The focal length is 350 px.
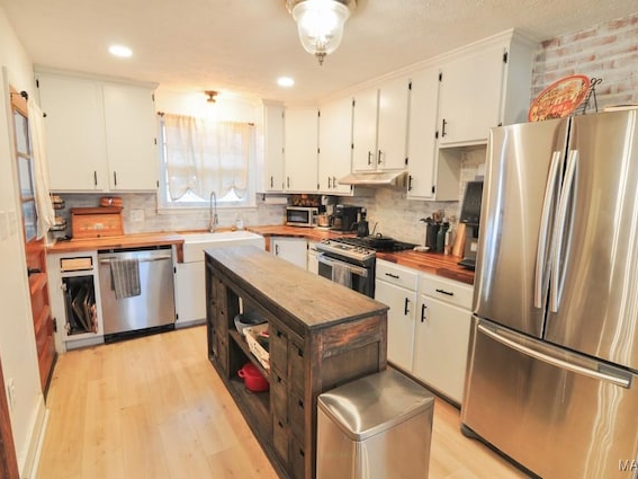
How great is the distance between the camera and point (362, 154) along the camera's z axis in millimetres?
3506

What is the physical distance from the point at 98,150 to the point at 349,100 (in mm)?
2501

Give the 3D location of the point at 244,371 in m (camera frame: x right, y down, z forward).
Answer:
(-0.52, 0.93, 2.48)

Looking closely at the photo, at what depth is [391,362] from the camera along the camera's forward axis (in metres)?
2.90

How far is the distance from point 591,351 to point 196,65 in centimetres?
335

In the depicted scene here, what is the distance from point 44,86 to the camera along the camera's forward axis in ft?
10.2

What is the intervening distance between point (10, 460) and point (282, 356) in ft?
3.64

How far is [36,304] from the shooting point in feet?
8.23

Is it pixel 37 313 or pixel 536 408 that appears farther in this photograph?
pixel 37 313

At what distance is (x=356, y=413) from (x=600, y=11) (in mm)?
2479

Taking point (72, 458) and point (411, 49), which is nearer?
point (72, 458)

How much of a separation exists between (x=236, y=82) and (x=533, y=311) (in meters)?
3.21

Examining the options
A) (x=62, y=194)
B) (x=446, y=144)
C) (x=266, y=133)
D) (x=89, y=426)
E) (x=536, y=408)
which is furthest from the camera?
(x=266, y=133)

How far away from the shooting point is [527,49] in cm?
231

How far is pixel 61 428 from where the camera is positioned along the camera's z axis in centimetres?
221

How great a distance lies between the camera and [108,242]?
10.7 ft

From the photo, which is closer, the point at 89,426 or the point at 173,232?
the point at 89,426

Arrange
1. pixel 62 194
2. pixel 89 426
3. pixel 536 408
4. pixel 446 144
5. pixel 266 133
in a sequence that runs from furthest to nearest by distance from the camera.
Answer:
pixel 266 133, pixel 62 194, pixel 446 144, pixel 89 426, pixel 536 408

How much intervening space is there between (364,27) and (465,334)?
206 cm

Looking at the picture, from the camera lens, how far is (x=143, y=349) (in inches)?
127

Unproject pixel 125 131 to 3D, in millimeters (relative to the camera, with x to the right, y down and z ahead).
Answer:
(-1887, -1057, 3464)

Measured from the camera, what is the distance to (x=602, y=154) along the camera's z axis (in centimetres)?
147

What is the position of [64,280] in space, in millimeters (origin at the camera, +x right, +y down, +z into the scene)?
(-2230, 356, 3132)
